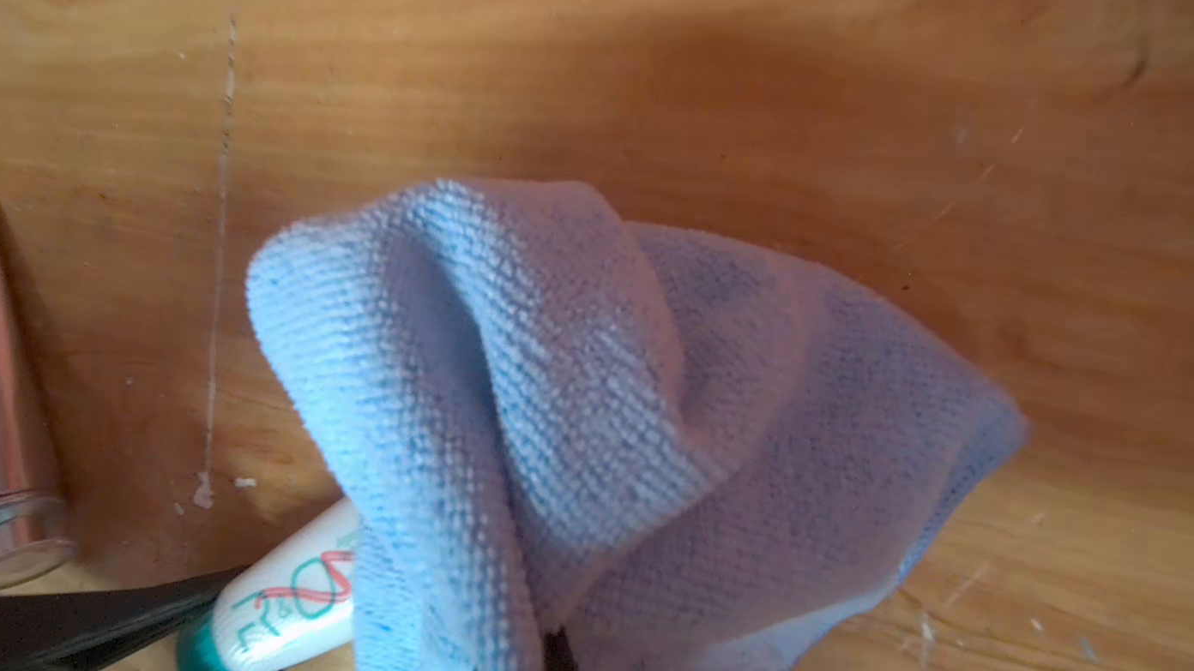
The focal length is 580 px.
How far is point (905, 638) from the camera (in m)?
0.14
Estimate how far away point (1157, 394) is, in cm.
12.7
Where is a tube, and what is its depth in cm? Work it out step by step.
Location: (283, 614)
Endpoints: (250, 568), (316, 655)
Apparent span = sqrt((316 - 250)**2 + (655 - 568)**2) = 109 px
True span ~ 3.2 cm
Depth = focal length * true span / apparent span = 580 * 3.2 / 109 = 17.0 cm
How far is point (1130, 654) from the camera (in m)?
0.13
